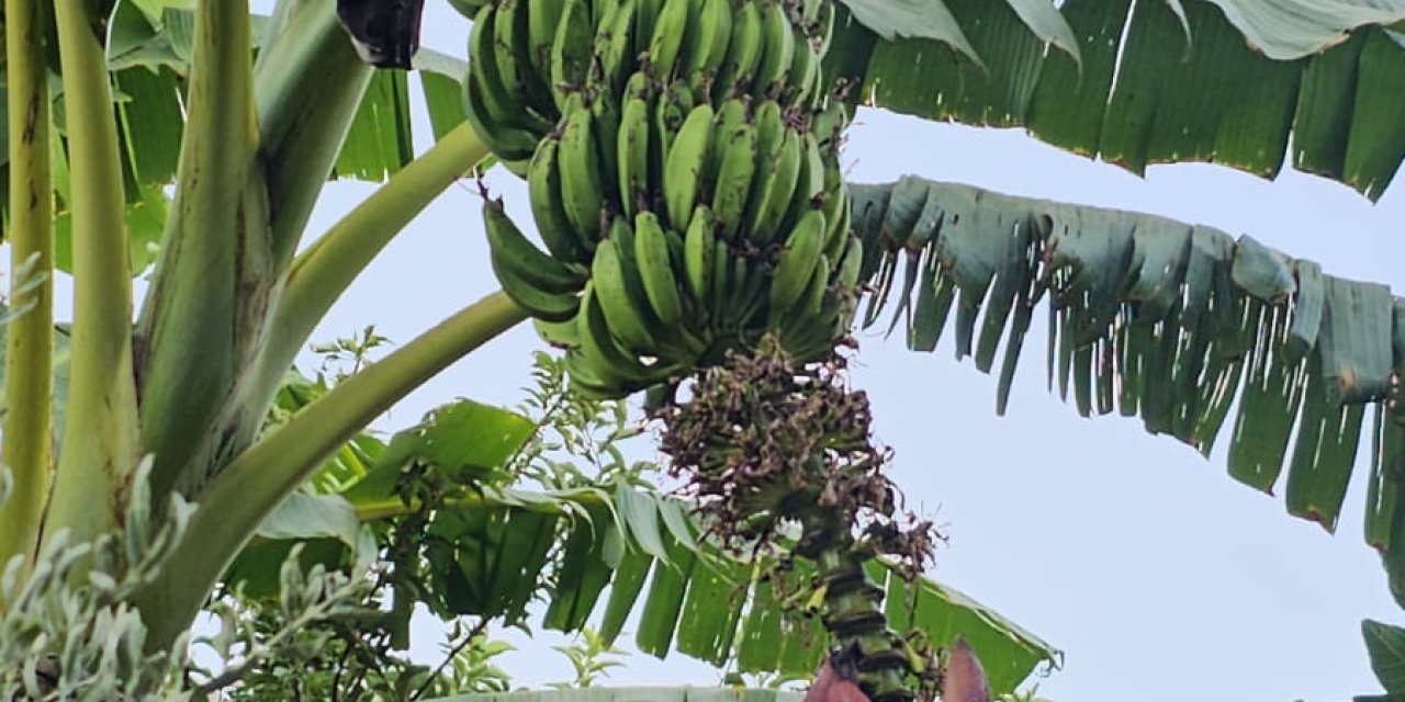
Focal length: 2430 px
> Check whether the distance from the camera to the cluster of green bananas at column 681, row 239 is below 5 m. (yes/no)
Yes
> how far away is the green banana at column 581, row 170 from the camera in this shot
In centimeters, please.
225.4 cm
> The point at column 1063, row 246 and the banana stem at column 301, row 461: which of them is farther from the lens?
The point at column 1063, row 246
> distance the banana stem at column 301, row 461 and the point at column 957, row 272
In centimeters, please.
123.0 cm
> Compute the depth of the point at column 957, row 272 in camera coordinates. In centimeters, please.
352.1 cm
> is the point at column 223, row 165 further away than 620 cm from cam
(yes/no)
No
